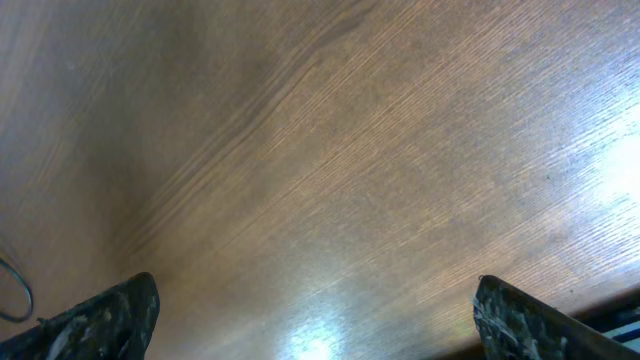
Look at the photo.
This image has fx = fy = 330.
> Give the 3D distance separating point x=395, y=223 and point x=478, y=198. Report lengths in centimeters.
7.6
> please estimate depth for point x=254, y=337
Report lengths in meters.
0.419
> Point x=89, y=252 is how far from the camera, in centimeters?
48.6
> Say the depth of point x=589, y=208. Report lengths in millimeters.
254
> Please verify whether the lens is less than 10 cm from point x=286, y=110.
no
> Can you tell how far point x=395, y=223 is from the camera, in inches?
12.2
